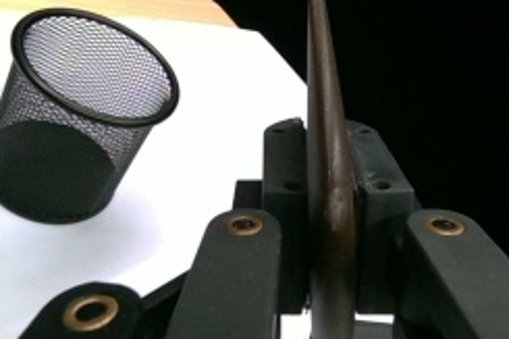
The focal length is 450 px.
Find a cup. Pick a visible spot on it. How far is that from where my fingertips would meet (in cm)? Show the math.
Where the fingertips would meet: at (326, 166), depth ~ 11.2 cm
Cup: at (92, 90), depth ~ 29.1 cm
Ahead = object depth - fingertip depth = 29.1 - 11.2 = 17.9 cm
Right of the fingertips ~ -13.5 cm
Down from the fingertips ~ -4.6 cm
Total distance = sqrt(ahead**2 + right**2 + down**2) = sqrt(17.9**2 + (-13.5)**2 + (-4.6)**2) = 22.9 cm
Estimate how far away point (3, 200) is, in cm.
26.3
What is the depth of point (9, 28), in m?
0.361
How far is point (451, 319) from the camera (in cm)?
6.0
